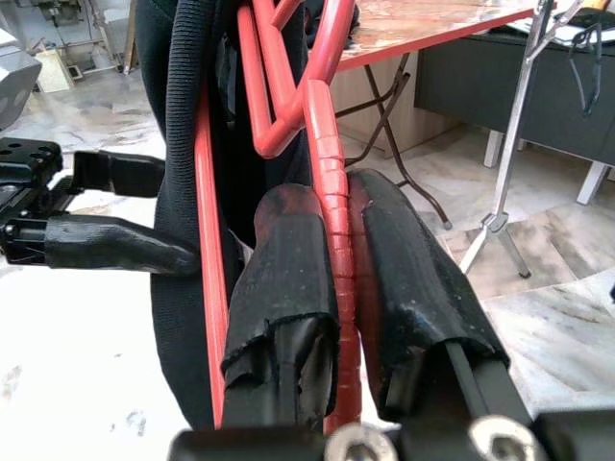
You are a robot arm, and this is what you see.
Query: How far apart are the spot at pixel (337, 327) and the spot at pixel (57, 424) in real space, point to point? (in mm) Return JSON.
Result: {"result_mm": 1160}
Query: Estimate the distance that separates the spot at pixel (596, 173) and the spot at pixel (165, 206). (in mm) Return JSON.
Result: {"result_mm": 1617}
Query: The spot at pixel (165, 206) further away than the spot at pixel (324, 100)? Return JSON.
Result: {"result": true}
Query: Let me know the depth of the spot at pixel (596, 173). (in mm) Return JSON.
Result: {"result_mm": 1358}
